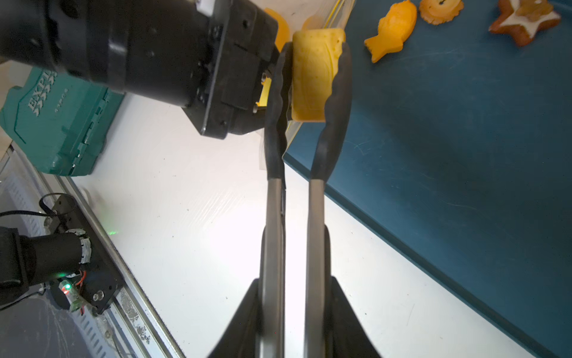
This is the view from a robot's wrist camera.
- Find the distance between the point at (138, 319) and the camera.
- 29.9 cm
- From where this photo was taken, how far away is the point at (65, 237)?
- 30.4 cm
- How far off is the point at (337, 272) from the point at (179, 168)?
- 25.6 cm
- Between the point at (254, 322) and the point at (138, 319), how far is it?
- 34.5 cm
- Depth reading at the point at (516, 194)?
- 18.4 cm
